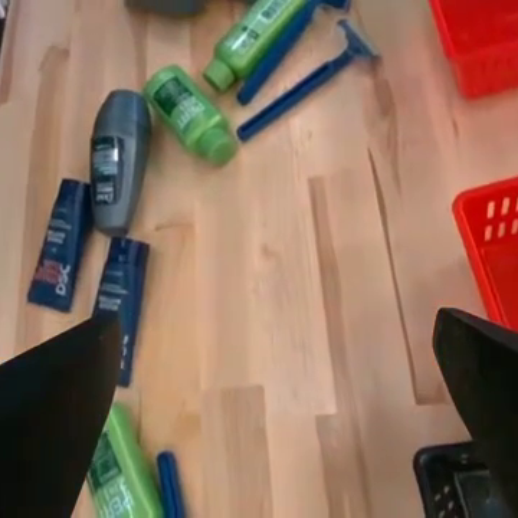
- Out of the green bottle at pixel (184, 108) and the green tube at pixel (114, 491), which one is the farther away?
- The green bottle.
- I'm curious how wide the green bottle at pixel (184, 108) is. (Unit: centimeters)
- Approximately 3.5 cm.
